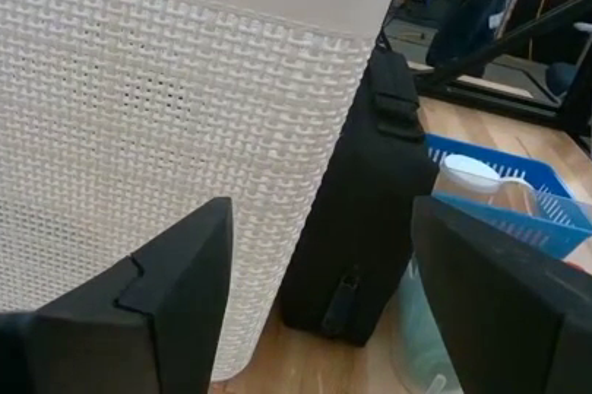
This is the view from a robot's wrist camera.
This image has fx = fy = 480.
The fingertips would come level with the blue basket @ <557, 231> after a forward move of 20.5 centimetres.
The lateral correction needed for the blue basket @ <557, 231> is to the right.
